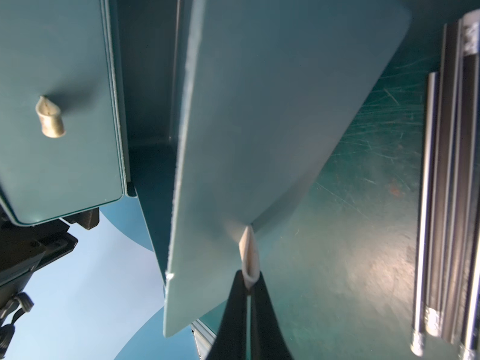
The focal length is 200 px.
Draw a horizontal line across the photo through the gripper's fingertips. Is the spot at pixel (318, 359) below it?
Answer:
yes
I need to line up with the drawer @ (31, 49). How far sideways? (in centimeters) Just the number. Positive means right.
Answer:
-11.5
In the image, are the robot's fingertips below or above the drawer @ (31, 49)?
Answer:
below
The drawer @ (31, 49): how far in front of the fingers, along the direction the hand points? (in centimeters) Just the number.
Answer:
5.8
